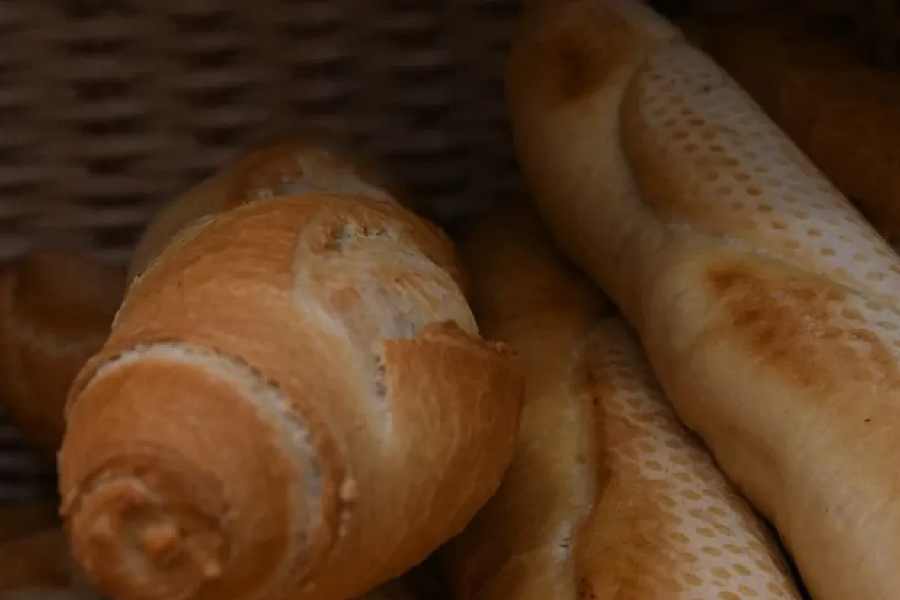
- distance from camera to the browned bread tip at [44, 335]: 51 centimetres.
